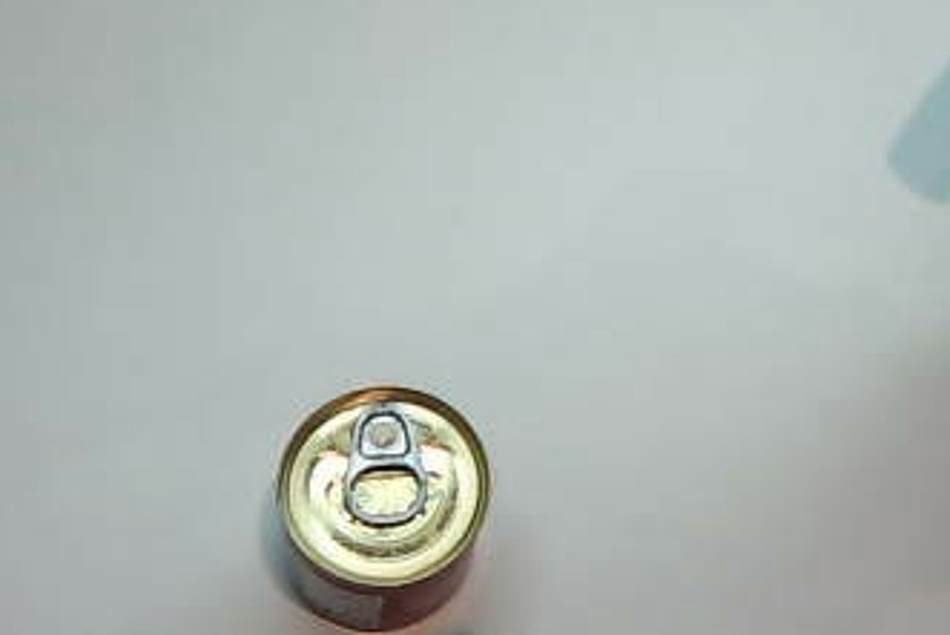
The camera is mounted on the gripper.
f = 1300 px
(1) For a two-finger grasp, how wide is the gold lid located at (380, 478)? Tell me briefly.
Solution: It measures about 51 millimeters.
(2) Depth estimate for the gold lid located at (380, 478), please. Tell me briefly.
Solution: 322 millimeters or so.
